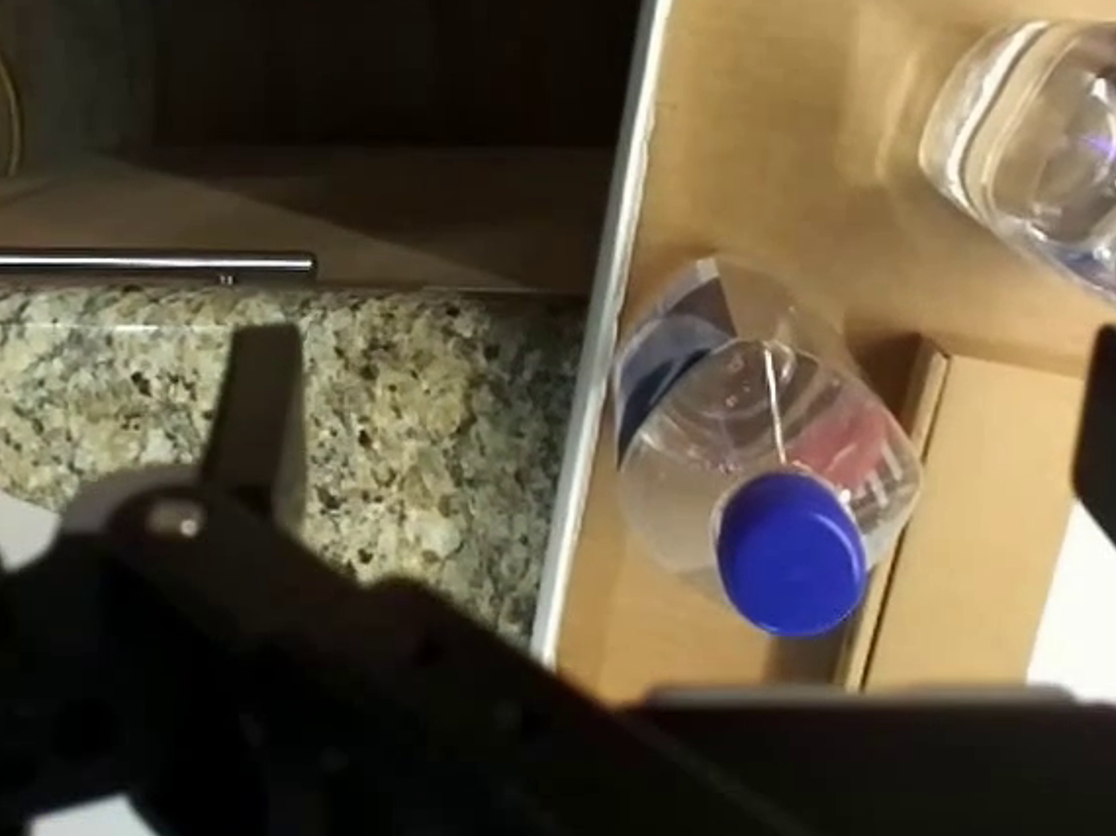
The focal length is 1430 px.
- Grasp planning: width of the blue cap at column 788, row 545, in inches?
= 1.2
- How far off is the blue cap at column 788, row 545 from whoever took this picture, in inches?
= 11.8
